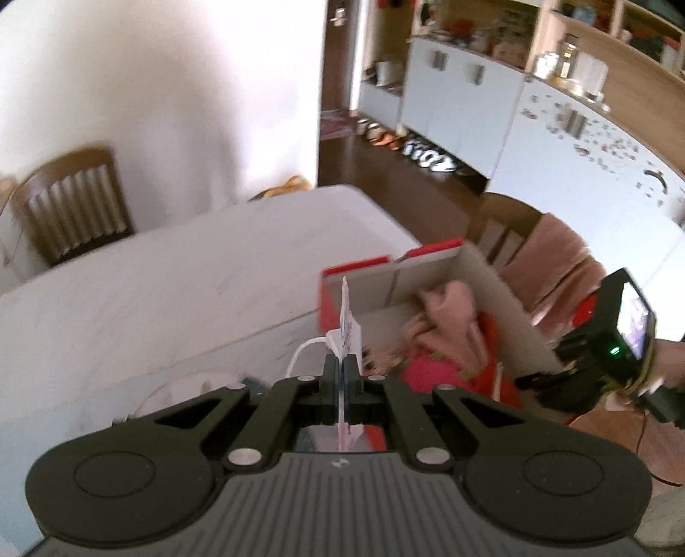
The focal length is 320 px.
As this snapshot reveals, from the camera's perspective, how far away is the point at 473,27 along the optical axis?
1.637 m

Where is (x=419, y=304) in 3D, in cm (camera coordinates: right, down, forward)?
(12.1, 2.9, 47.1)

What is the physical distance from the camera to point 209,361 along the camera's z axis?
0.384m

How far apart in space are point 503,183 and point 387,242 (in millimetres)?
1718

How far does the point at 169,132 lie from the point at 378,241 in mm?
930

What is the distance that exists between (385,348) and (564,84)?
6.362ft

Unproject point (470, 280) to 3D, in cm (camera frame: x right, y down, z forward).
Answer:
(18.2, -0.6, 41.6)

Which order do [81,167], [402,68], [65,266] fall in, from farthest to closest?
[402,68], [81,167], [65,266]

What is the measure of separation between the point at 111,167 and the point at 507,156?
2.089 meters

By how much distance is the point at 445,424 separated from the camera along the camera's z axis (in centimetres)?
7.8

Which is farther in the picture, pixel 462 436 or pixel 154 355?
pixel 154 355

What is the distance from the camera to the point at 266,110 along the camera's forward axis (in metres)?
1.114

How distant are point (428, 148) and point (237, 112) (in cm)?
172.9

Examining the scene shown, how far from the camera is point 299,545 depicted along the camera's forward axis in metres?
0.036

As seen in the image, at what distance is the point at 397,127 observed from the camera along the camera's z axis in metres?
2.501

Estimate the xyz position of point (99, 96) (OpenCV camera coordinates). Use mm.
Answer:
(-801, -632, 697)

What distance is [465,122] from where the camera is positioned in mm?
1880

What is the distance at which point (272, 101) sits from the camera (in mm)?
1096

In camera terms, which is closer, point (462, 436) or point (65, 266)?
point (462, 436)

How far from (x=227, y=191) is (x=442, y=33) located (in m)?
2.077

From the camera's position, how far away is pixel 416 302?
47.2 cm

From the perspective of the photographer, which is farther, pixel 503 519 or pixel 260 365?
pixel 260 365

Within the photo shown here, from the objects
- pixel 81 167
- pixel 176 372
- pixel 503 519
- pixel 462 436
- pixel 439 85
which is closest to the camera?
pixel 503 519
